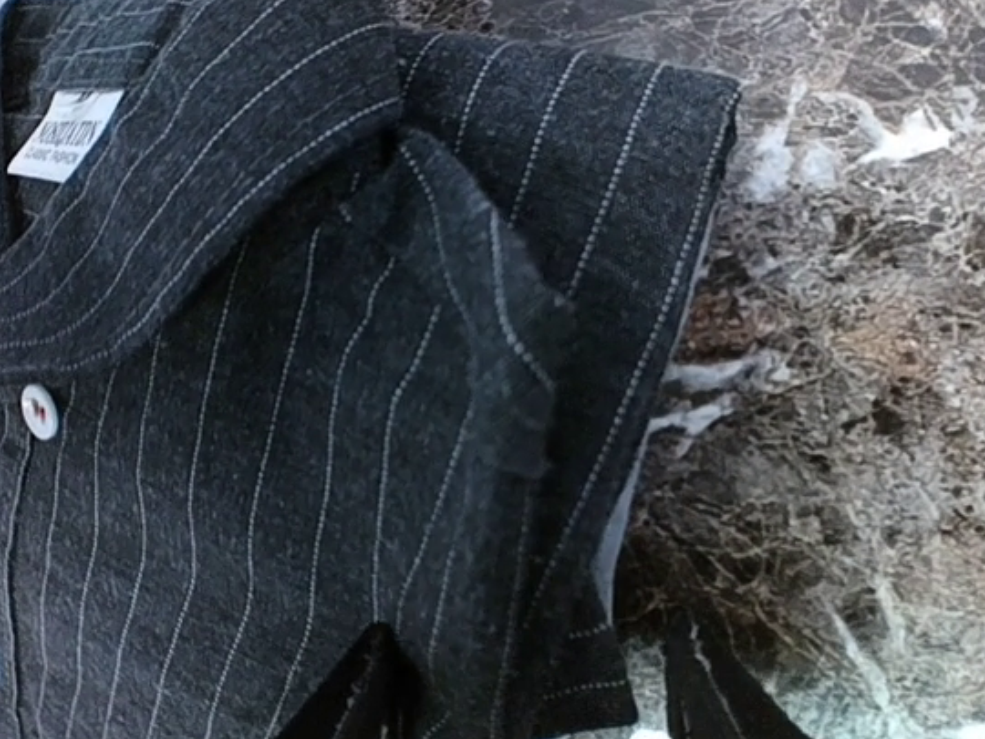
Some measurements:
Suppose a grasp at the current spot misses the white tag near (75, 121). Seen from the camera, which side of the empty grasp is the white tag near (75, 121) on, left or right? left
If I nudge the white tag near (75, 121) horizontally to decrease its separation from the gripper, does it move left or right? right
